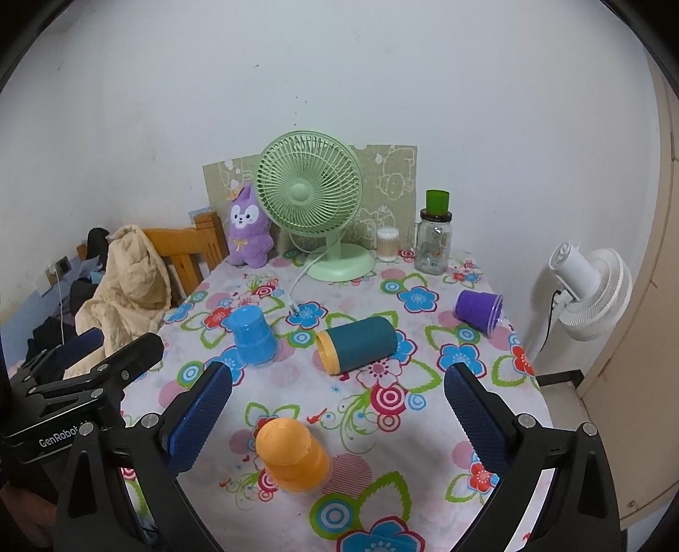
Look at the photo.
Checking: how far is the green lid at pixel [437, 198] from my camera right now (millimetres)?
498 millimetres
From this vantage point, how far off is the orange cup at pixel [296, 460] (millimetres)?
190 millimetres
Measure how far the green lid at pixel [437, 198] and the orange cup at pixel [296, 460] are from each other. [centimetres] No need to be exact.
52 centimetres
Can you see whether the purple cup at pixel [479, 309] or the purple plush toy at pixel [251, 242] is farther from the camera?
the purple plush toy
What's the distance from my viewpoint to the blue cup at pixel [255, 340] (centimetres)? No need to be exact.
37 centimetres
